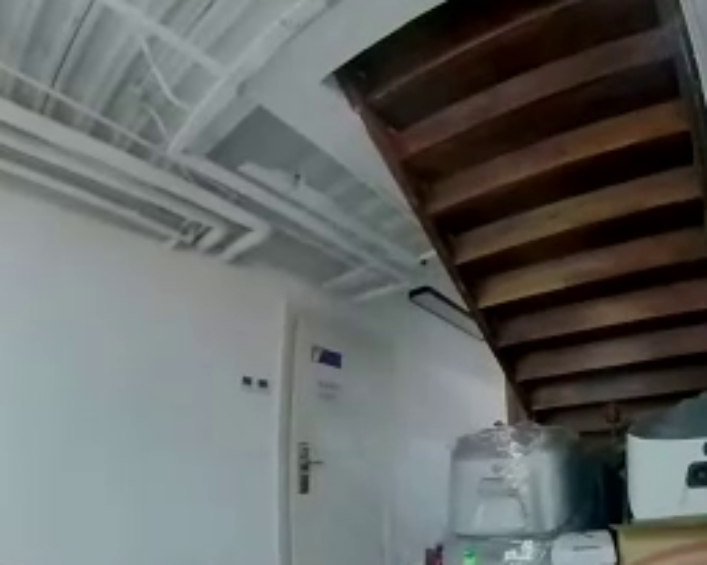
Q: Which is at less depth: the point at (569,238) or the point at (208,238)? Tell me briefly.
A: The point at (569,238), I think.
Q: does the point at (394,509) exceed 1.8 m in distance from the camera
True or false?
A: True.
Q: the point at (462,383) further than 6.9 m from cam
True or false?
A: False.
